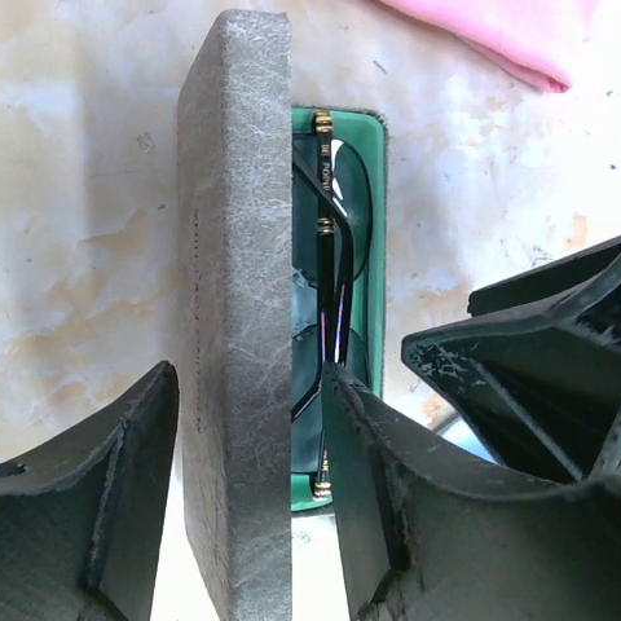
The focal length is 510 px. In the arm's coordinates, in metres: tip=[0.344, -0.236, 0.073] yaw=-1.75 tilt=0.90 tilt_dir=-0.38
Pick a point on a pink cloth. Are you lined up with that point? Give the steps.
Pink cloth: pixel (532, 38)
Where the gripper would land if lowered straight down: (250, 376)
Gap right in the image: about 0.129 m
Gap up in the image: about 0.134 m
Image right, in the arm's axes = (cos(yaw), sin(yaw)) = (cos(-1.75), sin(-1.75)) = (-0.178, -0.984)
Image up, in the arm's axes = (-sin(yaw), cos(yaw)) = (0.984, -0.178)
Move = gap right * image right + gap up * image up = 0.129 * (-0.178, -0.984) + 0.134 * (0.984, -0.178) = (0.109, -0.151) m
New position = tip + move = (0.344, -0.236) + (0.109, -0.151) = (0.453, -0.387) m
Length of the move = sqrt(0.109^2 + (-0.151)^2) = 0.186 m
Lined up (within 0.02 m)? 0.186 >= 0.02, so no
